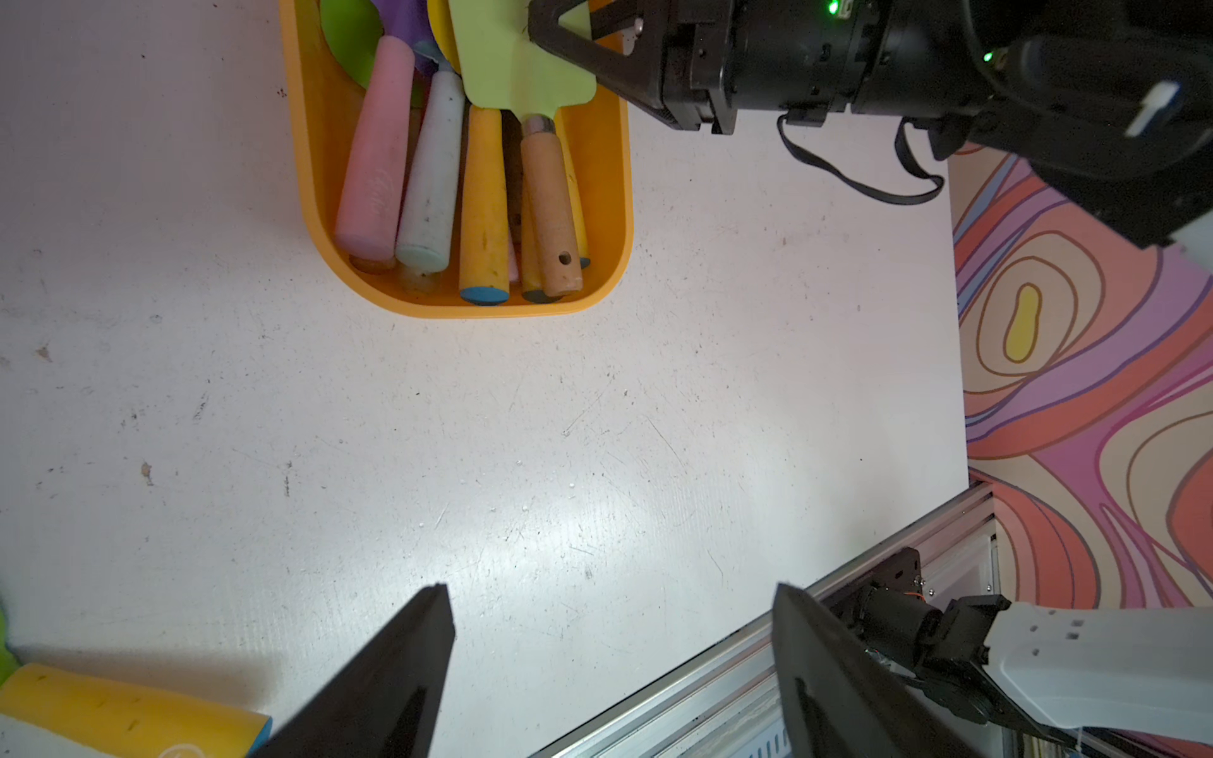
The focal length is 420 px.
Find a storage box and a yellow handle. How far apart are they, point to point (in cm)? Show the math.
Storage box: at (326, 156), depth ≈ 20.6 cm
Yellow handle: at (482, 222), depth ≈ 21.8 cm
Difference in the image plane ≈ 7.7 cm
Depth difference = 21.8 − 20.6 = 1.2 cm
Total distance = √(difference in the image plane² + depth difference²) = √(7.7² + 1.2²) = 7.8 cm
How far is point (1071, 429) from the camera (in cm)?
52.1
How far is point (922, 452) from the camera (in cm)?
51.6
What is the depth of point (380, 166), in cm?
20.1
